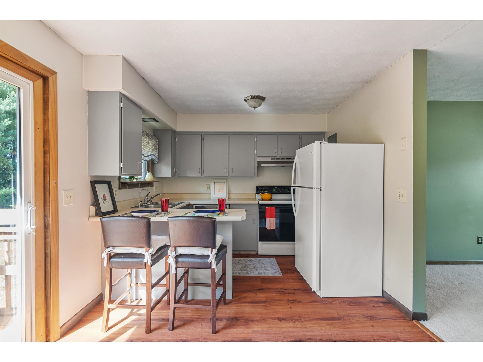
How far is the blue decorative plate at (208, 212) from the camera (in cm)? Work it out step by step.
Edge pixels: (193, 212), (220, 212)
Actual size ≈ 28.0 cm
Apparent size = 220 − 193 = 27 px
Focal length ≈ 240 px
Depth = focal length × actual size / apparent size = 240 × 28.0 / 27 = 248.9 cm
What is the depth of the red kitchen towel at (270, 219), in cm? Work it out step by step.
Edge pixels: (270, 206), (270, 229)
Actual size ≈ 37.4 cm
Apparent size = 229 − 206 = 23 px
Depth = focal length × actual size / apparent size = 240 × 37.4 / 23 = 390.3 cm
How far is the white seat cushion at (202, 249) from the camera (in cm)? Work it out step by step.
Edge pixels: (176, 253), (223, 238)
Actual size ≈ 40.3 cm
Apparent size = √((223 − 176)² + (253 − 238)²) = 49 px
Depth = focal length × actual size / apparent size = 240 × 40.3 / 49 = 197.4 cm
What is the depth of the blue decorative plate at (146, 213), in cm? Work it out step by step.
Edge pixels: (130, 213), (159, 211)
Actual size ≈ 30.4 cm
Apparent size = √((159 − 130)² + (213 − 211)²) = 29 px
Depth = focal length × actual size / apparent size = 240 × 30.4 / 29 = 251.6 cm
